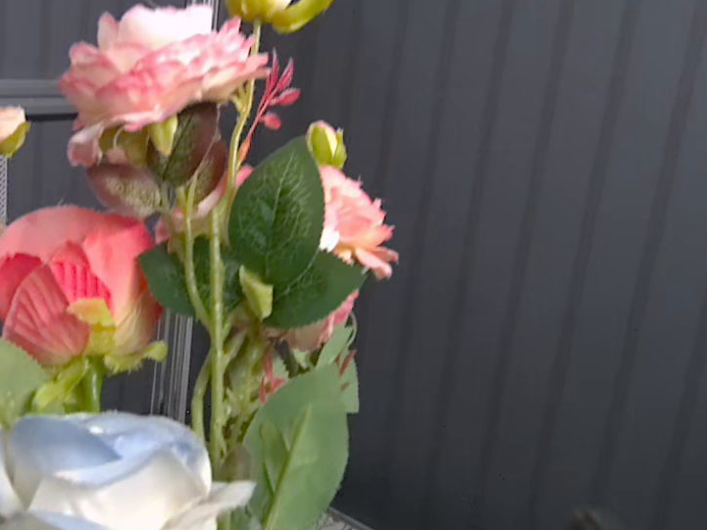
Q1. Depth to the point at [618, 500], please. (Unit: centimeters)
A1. 78.7 cm.

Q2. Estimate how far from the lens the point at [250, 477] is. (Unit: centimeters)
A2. 23.1 cm.

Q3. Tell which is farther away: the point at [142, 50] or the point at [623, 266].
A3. The point at [623, 266].

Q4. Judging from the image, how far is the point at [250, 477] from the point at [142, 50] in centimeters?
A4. 13.9 cm.

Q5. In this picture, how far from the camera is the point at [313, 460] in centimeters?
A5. 23.4 cm.

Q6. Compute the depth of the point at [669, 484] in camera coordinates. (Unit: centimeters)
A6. 76.4 cm.

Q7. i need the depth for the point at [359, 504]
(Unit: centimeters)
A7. 92.6 cm.

